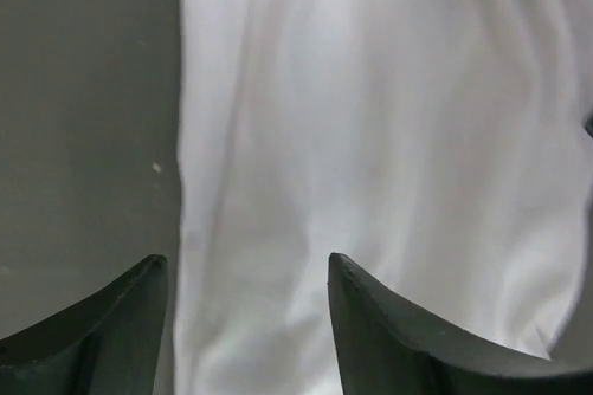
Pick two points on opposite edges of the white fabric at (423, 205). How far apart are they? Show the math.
Real span ~ 15.8 cm
Edges: (183, 203), (587, 207)
Apparent span = sqrt((587 - 183)**2 + (207 - 203)**2) = 404 px
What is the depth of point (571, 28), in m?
0.165
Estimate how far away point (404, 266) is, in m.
0.175
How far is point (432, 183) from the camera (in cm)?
17.0
